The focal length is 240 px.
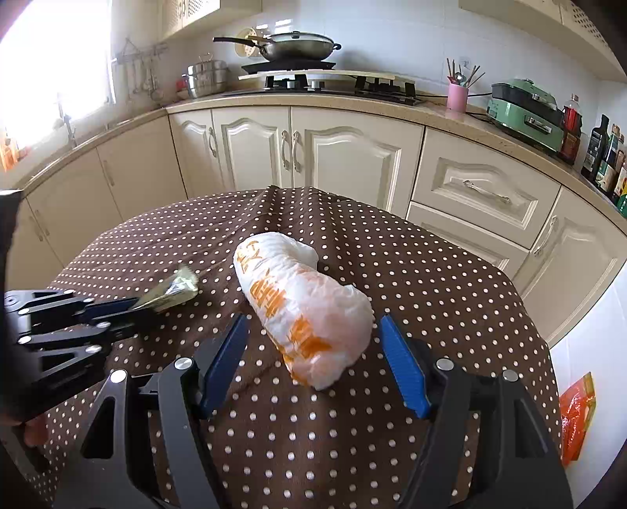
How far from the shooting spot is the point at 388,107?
0.51 m

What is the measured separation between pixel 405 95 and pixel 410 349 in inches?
36.00

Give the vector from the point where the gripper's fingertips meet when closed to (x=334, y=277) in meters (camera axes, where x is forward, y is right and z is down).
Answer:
(0.058, 0.016, -0.020)

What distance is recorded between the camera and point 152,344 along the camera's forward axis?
0.14 meters

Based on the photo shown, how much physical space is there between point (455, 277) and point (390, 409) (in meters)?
0.13

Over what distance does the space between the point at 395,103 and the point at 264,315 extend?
64.1 centimetres

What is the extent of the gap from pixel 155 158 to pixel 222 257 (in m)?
1.23

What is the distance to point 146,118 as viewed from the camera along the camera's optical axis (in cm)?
86.2

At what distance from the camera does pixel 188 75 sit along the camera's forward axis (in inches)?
41.24

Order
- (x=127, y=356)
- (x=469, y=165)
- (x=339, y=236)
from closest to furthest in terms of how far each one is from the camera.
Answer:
(x=127, y=356)
(x=339, y=236)
(x=469, y=165)

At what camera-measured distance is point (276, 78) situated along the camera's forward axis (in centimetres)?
84.5

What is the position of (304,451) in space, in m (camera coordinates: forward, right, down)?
(0.098, -0.004, 0.105)

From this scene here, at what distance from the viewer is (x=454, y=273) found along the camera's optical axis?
19.1 centimetres

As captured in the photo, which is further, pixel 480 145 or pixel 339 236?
pixel 480 145

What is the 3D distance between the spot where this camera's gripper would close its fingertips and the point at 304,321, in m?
0.02

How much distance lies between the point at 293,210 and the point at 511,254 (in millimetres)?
663

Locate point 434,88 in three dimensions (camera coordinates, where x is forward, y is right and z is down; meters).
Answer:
(0.775, 0.536, -0.733)

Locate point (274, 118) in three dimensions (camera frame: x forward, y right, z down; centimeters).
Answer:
(70.8, -12.7, -45.5)

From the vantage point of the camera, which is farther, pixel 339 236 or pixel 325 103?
pixel 325 103

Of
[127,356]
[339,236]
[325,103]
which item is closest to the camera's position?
[127,356]

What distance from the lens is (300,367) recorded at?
4.39 inches

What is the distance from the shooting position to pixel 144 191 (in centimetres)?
103.5

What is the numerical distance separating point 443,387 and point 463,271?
0.17 metres

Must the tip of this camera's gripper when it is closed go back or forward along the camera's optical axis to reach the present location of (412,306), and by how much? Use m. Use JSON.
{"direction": "forward", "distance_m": 0.039}

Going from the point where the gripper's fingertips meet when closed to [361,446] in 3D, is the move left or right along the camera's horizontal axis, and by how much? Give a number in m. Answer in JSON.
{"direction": "right", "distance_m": 0.026}

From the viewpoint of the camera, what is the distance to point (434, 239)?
22.7 centimetres

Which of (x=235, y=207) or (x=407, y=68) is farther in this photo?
(x=407, y=68)
